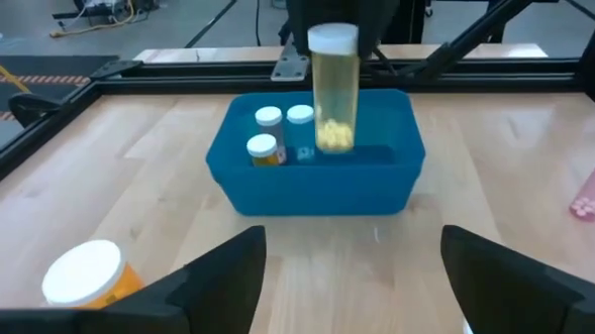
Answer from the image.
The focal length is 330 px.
the blue bin @ x=315, y=184 fingertip range: 170 mm
gap fingertips the white-capped yellowish medicine bottle @ x=335, y=91: 82 mm
